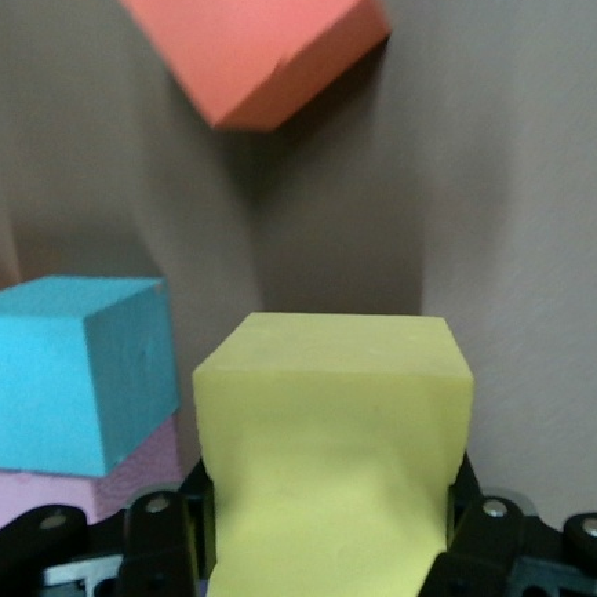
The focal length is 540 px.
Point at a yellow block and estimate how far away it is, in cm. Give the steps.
Pixel: (334, 417)
Edge pixels: (203, 454), (462, 454)
Apparent size = 462 - 203 = 259 px
Real size: about 6.1 cm
Distance from the camera = focal length * real size / apparent size = 540 * 6.1 / 259 = 12.7 cm
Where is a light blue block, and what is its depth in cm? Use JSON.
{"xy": [58, 363], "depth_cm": 18.5}
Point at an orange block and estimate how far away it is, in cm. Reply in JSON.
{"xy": [257, 18], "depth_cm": 14.9}
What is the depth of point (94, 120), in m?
0.224
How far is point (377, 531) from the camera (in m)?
0.126
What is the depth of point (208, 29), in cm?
15.2
